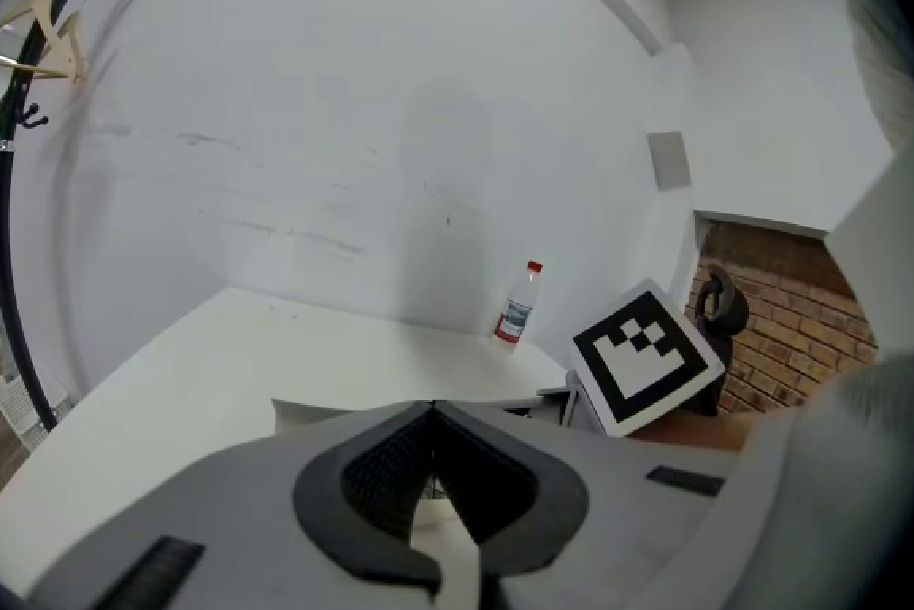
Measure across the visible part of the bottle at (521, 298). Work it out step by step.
Real size ≈ 19.8 cm
Opposite edges: (504, 340), (537, 262)
Size in pixels = sqrt((537 - 504)^2 + (340 - 262)^2) = 85 px
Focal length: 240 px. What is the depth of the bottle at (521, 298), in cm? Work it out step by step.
Distance from the camera = focal length * real size / size in pixels = 240 * 19.8 / 85 = 55.9 cm
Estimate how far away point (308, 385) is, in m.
0.28
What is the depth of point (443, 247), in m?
0.56
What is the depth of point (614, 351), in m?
0.10
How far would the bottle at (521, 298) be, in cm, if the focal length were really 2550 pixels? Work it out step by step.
Distance from the camera = focal length * real size / size in pixels = 2550 * 19.8 / 85 = 594.0 cm
